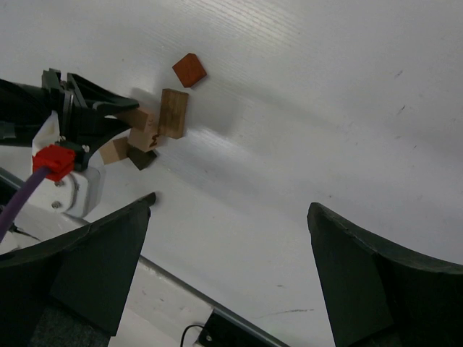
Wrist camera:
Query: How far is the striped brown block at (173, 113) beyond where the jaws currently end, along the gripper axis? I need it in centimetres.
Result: 21 cm
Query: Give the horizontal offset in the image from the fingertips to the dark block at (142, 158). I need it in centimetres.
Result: left 13 cm
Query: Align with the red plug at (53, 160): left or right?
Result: left
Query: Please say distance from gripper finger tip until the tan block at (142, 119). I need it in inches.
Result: 9 in
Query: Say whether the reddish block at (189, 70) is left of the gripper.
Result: yes
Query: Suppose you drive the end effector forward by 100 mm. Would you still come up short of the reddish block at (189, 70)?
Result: yes
